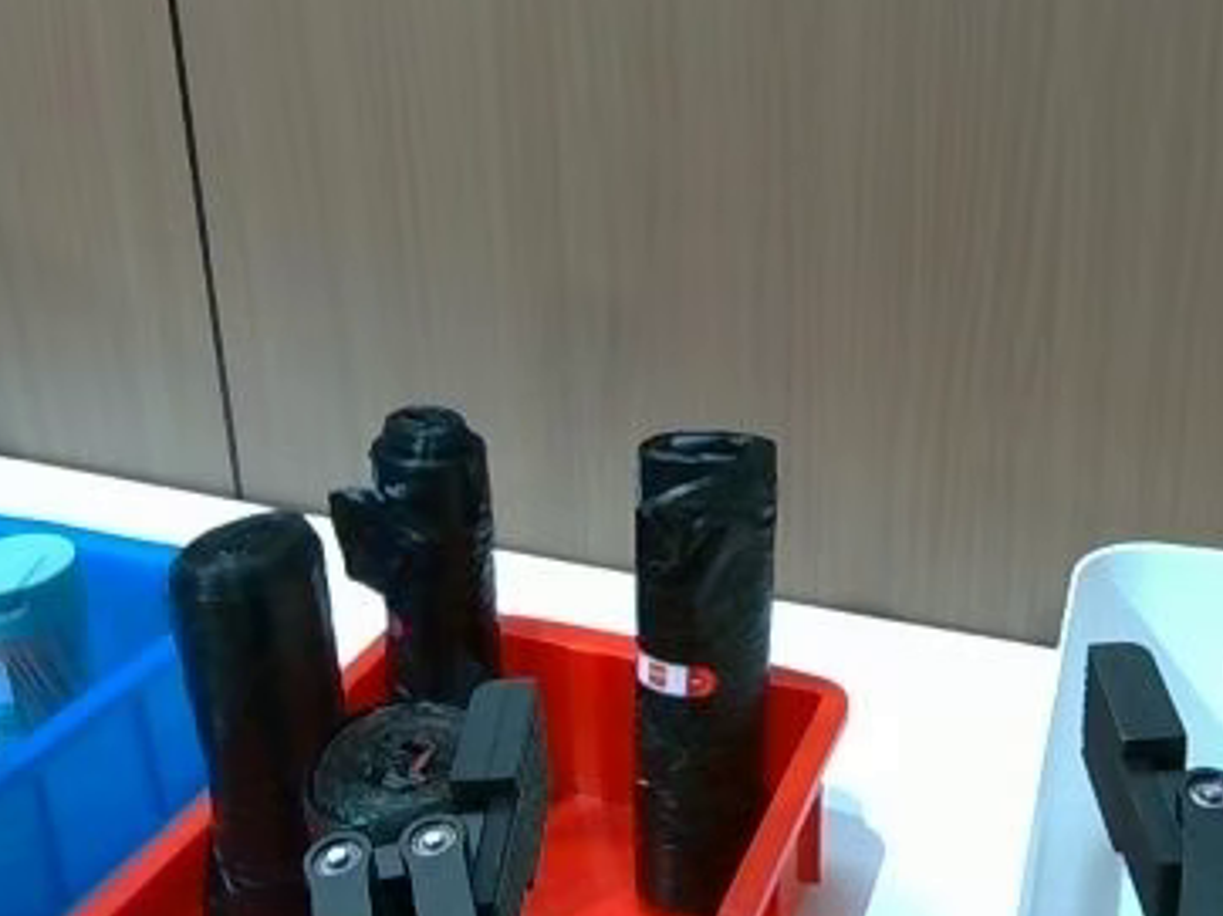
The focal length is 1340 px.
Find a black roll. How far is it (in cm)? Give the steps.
Position in the image: (704, 522)
Edges: (706, 434), (706, 914)
Span in pixels = 914 - 434 = 480 px
Real span ≈ 16.2 cm
Depth = focal length · real span / span in pixels = 1340 · 16.2 / 480 = 45.2 cm
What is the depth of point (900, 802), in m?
0.51
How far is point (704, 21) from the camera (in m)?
0.57
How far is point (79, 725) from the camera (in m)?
0.44
